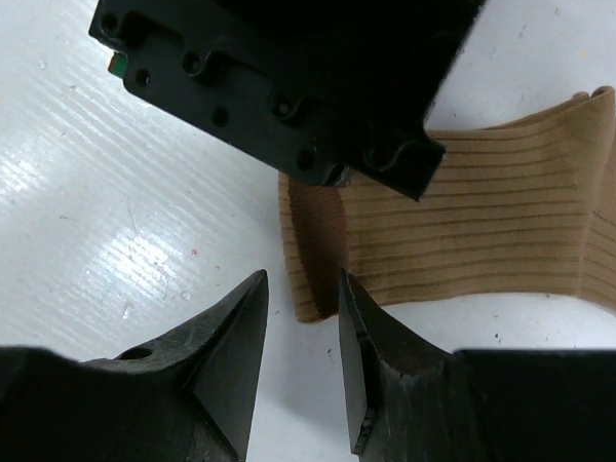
Q: Find the distance between the surface at (77, 39) and the camera.
A: 17 cm.
Q: Find the distance between the surface at (169, 62) and the camera.
A: 8 cm.
Q: Find the distance between the surface at (422, 210) and the camera.
A: 18 cm.
Q: Find the distance between the surface at (592, 270) and the camera.
A: 18 cm.
